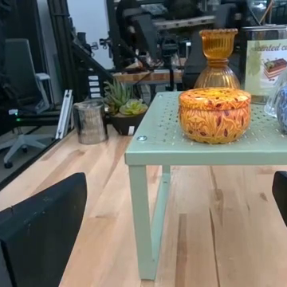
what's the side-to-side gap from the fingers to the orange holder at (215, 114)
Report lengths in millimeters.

27 mm to the right

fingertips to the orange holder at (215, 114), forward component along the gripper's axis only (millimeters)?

96 mm

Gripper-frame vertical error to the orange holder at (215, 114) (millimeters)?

9 mm up

